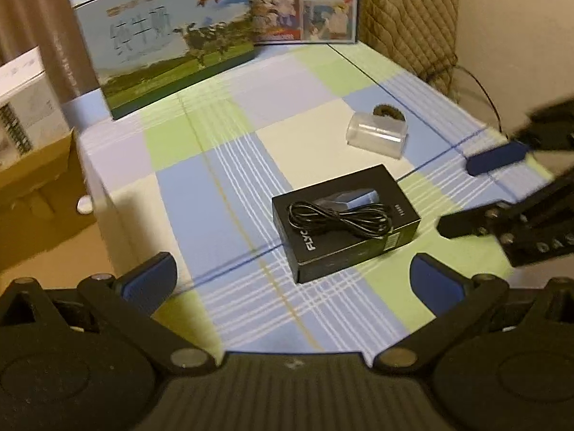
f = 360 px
Question: In the actual world, the black box located at (315,257) is how far from the cardboard box located at (166,24) (inches)?
Answer: The black box located at (315,257) and the cardboard box located at (166,24) are 15.9 in apart.

Question: What's nearer the camera in this picture, the black box located at (315,257) or the cardboard box located at (166,24)?
Answer: Between the black box located at (315,257) and the cardboard box located at (166,24), the one closer to the camera is the black box.

Question: Check the length of the black box located at (315,257). I need it in inches.
Answer: Along its longest axis, the black box located at (315,257) measures 5.1 in.

Question: How much jaw opening does the black box located at (315,257) require (inches)?
Answer: To grasp the black box located at (315,257), the gripper must open about 3.4 in.

